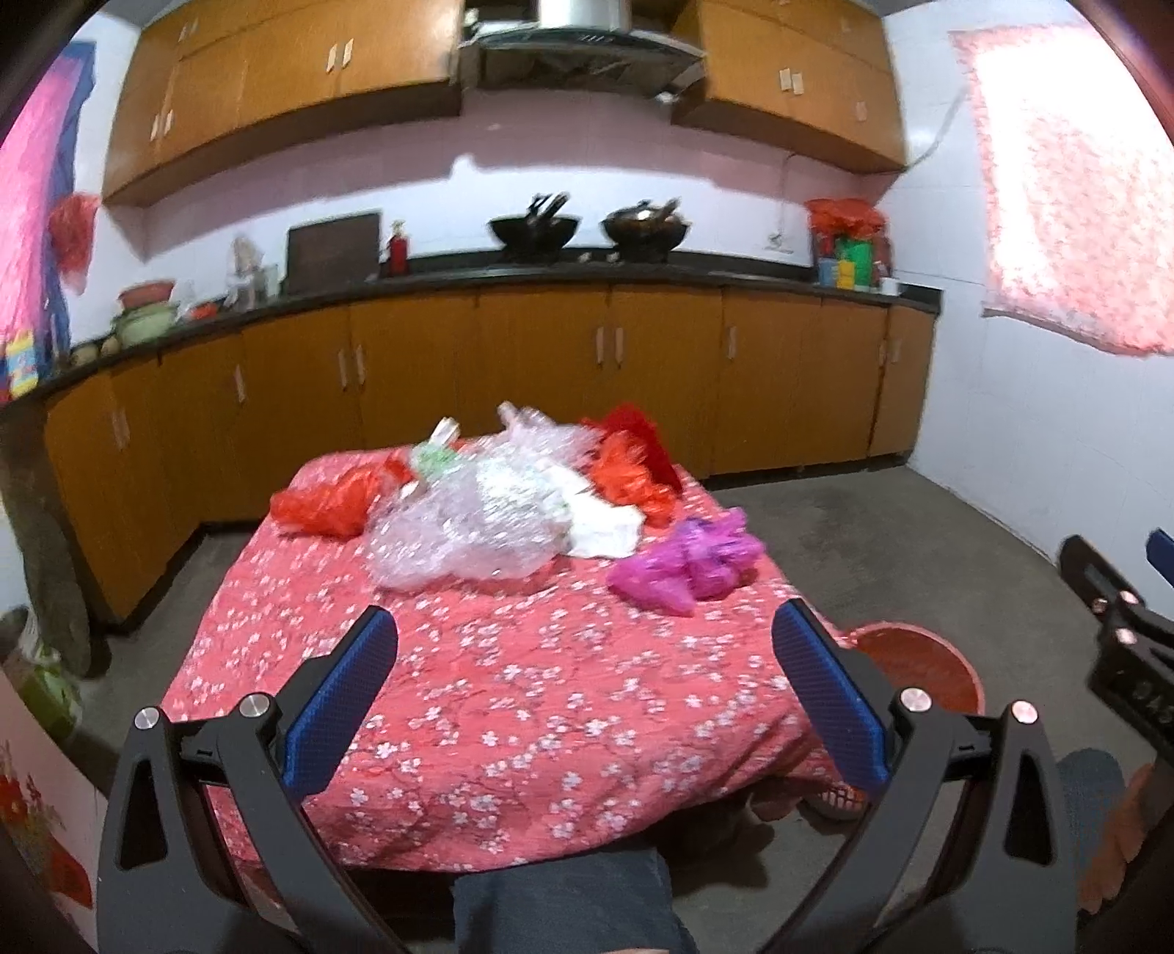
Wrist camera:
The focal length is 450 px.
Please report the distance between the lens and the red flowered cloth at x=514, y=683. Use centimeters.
28.1 centimeters
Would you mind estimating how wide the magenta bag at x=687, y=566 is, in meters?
0.065 meters
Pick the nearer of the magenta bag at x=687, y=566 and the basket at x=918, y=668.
the magenta bag
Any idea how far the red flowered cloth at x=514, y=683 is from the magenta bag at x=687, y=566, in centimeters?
16.3 centimeters
